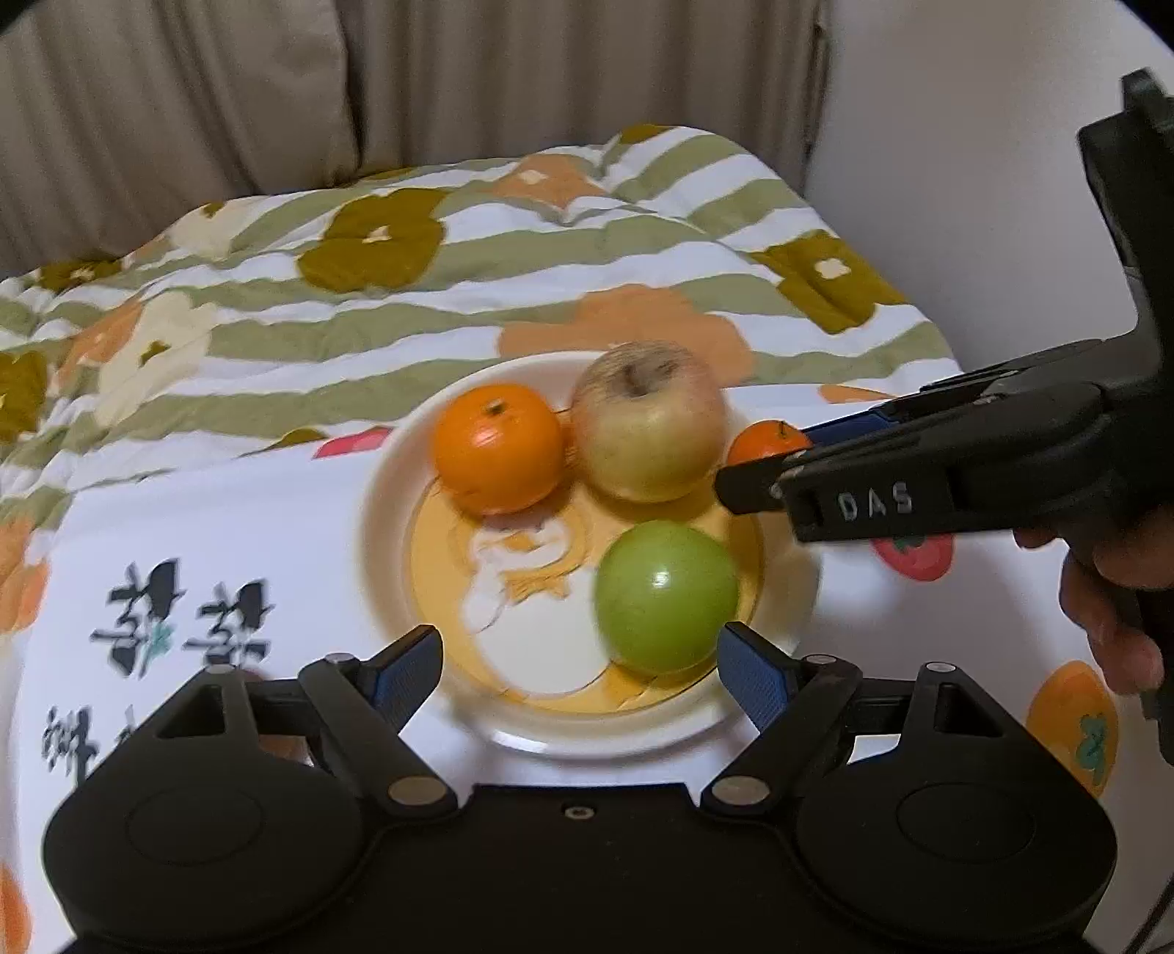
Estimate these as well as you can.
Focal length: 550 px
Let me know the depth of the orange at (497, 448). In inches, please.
8.8 in
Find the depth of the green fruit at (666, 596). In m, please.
0.180 m
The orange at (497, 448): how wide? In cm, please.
5.8 cm
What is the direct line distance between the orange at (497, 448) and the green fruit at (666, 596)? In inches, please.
3.7 in
